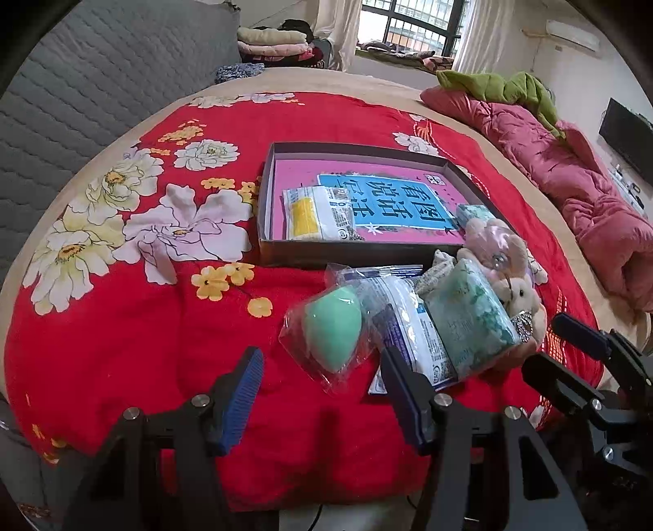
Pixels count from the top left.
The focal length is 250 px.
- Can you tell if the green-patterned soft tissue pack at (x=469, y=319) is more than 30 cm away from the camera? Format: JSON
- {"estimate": false}
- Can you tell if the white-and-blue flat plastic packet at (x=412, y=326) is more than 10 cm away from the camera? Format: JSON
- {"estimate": true}
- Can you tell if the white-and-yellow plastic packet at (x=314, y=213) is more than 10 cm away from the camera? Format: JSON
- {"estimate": true}
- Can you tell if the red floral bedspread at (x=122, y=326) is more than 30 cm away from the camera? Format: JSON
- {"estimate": false}
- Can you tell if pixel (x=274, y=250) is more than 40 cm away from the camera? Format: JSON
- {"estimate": false}
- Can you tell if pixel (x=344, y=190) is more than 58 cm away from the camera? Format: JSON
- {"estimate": false}
